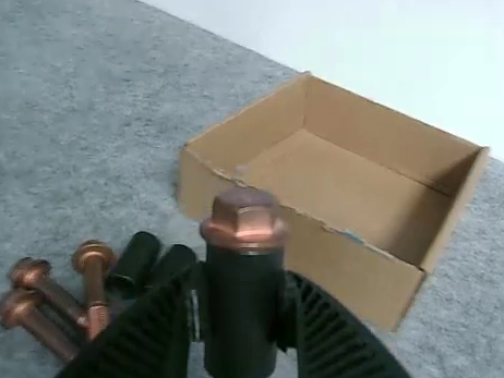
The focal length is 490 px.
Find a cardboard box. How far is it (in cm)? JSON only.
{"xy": [372, 184], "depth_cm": 36.7}
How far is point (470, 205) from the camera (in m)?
0.37
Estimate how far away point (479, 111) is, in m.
0.43
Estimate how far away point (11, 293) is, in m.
0.23
